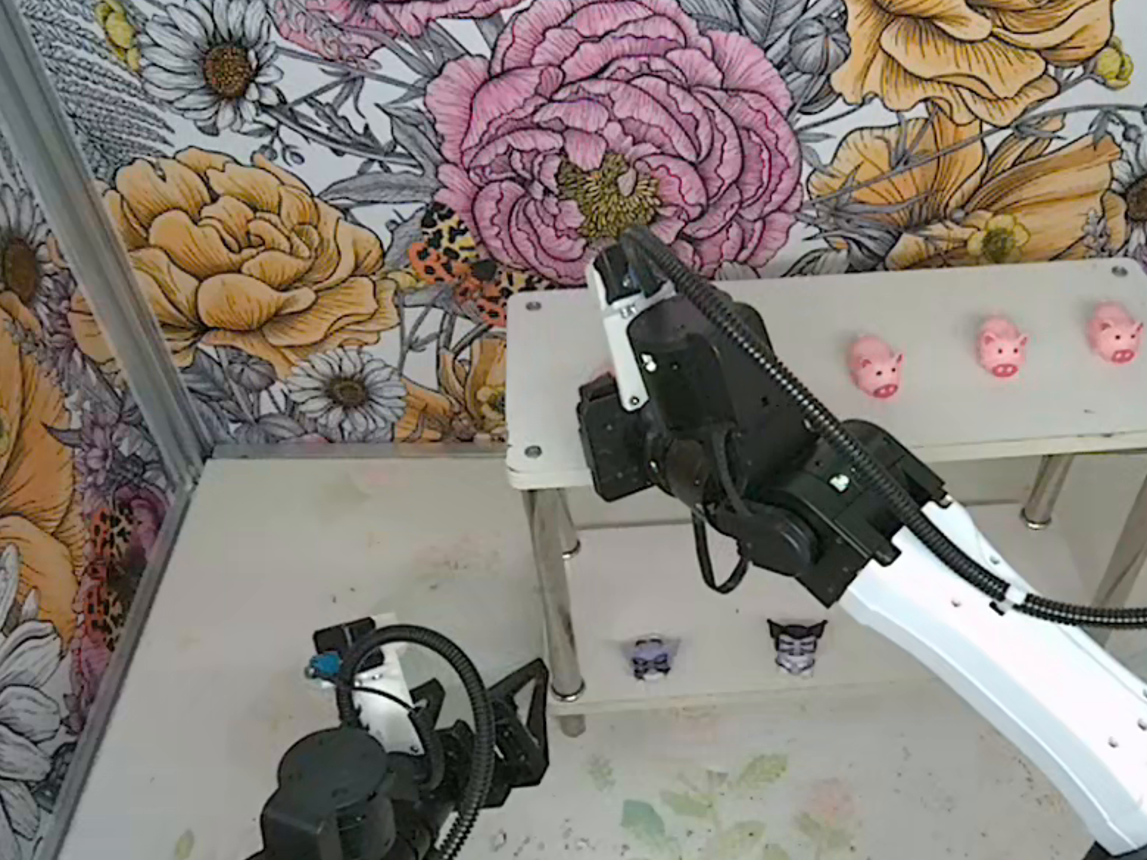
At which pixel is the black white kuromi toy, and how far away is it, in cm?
(792, 648), 93.8 cm
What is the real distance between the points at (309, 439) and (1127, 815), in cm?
100.2
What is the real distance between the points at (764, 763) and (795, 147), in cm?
54.9
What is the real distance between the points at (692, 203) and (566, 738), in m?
0.506
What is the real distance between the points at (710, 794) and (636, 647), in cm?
14.4
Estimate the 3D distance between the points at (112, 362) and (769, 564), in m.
0.842
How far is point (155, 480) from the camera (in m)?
1.199
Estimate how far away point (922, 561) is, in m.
0.527
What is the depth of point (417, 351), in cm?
116.6
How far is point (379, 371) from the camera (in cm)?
118.4
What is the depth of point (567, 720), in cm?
99.6
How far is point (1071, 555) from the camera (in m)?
1.062
